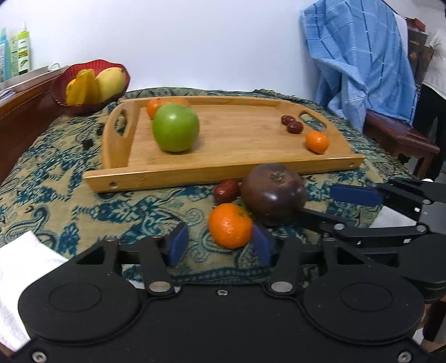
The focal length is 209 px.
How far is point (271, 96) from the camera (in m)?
0.666
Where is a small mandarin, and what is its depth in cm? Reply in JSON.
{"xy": [317, 141], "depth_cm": 28.6}
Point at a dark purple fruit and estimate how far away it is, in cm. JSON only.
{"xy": [273, 192], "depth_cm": 18.3}
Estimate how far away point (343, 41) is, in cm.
59.3
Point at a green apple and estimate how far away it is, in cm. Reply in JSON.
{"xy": [175, 127], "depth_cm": 23.0}
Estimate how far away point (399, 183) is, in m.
0.159
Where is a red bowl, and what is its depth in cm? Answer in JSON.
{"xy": [108, 64], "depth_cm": 48.8}
